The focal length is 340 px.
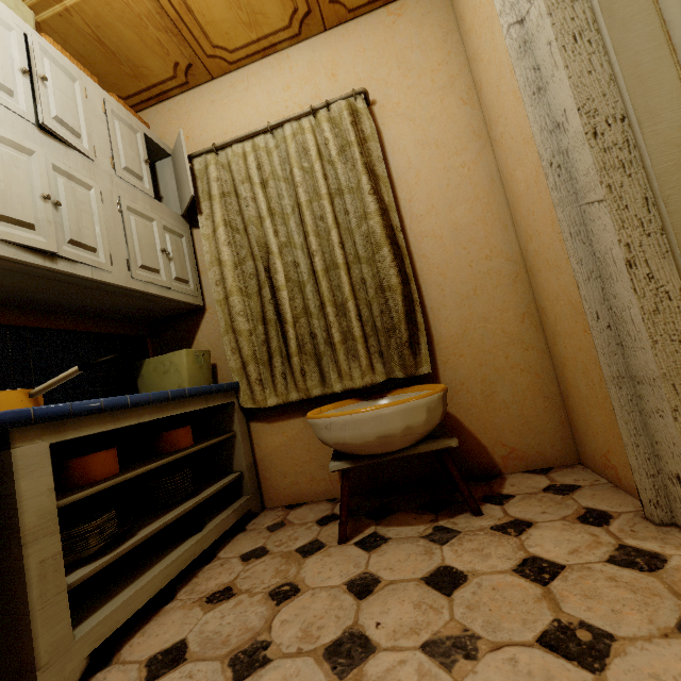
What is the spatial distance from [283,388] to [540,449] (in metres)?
1.47

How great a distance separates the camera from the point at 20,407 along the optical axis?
47.6 inches

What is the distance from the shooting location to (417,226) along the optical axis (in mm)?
2035

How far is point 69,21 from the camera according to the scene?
6.16 ft

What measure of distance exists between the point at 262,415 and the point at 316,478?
517 mm

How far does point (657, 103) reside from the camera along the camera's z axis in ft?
3.42

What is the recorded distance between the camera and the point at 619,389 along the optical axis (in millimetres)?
1179

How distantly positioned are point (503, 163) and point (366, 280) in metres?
0.97

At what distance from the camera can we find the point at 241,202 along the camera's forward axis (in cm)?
224

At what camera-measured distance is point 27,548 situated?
92 cm

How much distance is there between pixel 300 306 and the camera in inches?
80.8

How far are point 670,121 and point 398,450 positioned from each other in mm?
1440

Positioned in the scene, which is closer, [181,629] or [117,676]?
[117,676]

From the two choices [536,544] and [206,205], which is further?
[206,205]

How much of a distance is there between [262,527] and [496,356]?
1.59 metres

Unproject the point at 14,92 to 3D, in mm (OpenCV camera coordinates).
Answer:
(-1292, -984, 1349)

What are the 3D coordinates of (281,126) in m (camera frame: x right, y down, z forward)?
(-0.37, -1.36, 2.16)

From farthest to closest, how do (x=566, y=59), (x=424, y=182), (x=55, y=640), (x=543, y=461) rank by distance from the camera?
(x=424, y=182) → (x=543, y=461) → (x=566, y=59) → (x=55, y=640)

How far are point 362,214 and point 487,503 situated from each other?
1.62m

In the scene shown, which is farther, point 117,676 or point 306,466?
point 306,466

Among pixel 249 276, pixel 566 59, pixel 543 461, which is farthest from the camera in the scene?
pixel 249 276

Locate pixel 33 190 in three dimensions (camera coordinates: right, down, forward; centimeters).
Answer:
(-118, -57, 131)

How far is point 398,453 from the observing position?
4.86ft
